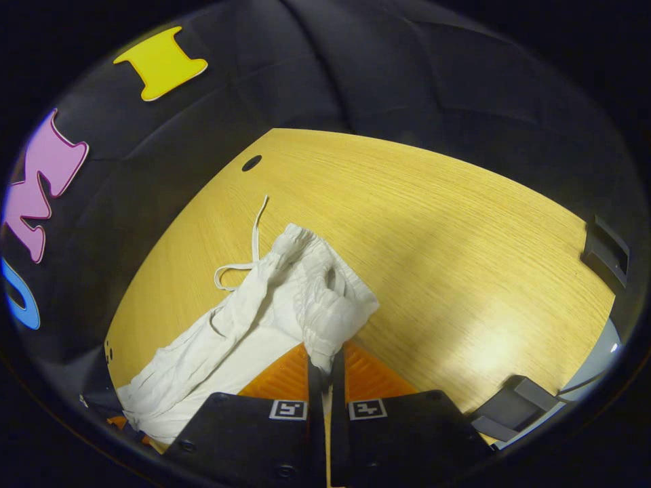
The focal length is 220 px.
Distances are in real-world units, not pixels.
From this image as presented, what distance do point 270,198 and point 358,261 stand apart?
0.660 ft

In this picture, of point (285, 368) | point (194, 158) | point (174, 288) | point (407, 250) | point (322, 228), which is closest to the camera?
point (285, 368)

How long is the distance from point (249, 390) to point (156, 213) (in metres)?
0.550

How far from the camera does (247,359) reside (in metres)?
0.171

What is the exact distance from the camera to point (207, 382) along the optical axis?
16.9 centimetres

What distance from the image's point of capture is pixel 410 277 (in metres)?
0.165

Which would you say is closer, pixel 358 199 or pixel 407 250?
pixel 407 250

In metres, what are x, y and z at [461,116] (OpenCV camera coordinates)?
(0.341, -0.366, 0.375)

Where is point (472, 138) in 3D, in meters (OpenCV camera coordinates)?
(0.385, -0.316, 0.407)

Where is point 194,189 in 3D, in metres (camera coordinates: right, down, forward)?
(-0.339, -0.164, 0.477)

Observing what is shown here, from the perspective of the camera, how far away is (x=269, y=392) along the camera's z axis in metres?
0.074

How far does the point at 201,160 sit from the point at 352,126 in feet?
1.447

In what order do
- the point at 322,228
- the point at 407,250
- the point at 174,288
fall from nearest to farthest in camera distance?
the point at 407,250 → the point at 322,228 → the point at 174,288

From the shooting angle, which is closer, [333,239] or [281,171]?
[333,239]

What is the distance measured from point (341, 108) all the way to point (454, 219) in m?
0.543

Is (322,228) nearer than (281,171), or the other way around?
(322,228)

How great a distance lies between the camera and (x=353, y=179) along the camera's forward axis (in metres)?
0.269

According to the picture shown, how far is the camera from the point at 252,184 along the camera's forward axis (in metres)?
0.383

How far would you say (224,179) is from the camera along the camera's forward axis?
1.501 feet

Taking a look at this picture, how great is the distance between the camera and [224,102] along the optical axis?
0.381m

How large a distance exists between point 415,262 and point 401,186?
0.360 ft

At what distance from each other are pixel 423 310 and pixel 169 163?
56.7 centimetres

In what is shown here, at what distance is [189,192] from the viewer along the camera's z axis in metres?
0.468
